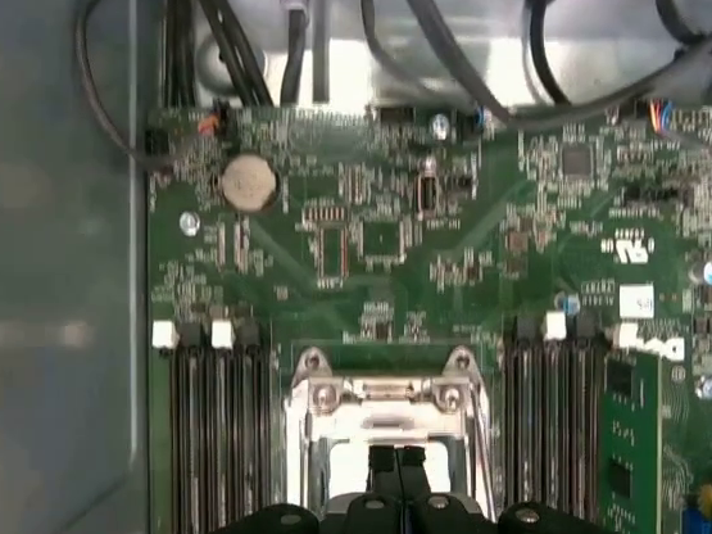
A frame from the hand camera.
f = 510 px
Using depth, how far is the spot at (78, 293) from the spot at (685, 313)?
1) 1545 mm 2) 211 mm 3) 795 mm 4) 409 mm
2)
nearer the camera? the spot at (540, 480) or the spot at (78, 293)
1) the spot at (78, 293) 2) the spot at (540, 480)
1)
Check whether the distance from the camera to the spot at (685, 313) exceeds 400 mm.
1) Yes 2) No
2)
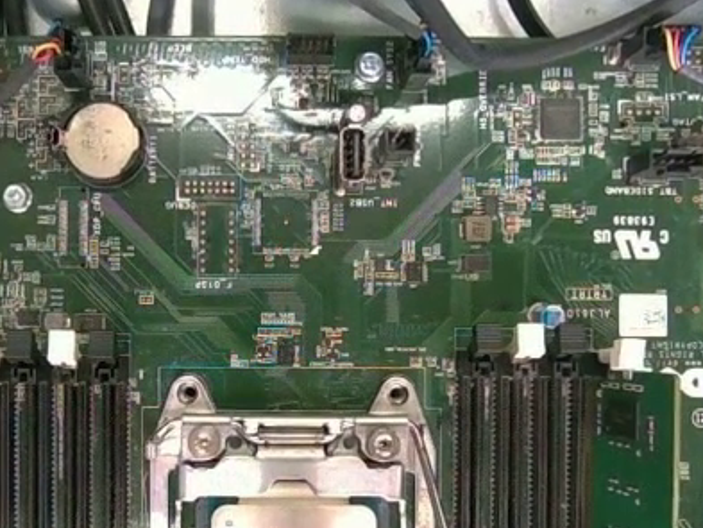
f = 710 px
Using depth, how far is the spot at (562, 163) from the spot at (237, 147)?
1) 183 mm 2) 127 mm 3) 88 mm
3)
Check whether the distance from the camera to the spot at (562, 163) exceeds 150 mm.
1) No 2) Yes
2)
